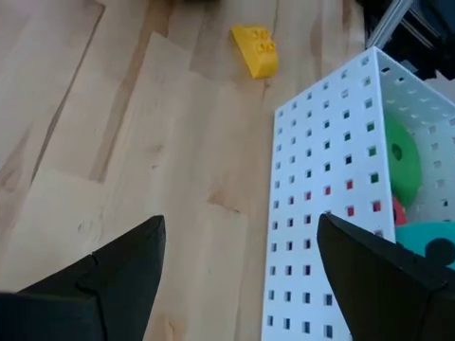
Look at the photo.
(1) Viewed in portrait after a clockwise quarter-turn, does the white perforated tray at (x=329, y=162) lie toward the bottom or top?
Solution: bottom
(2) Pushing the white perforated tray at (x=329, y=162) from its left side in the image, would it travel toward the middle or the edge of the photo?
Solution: the edge
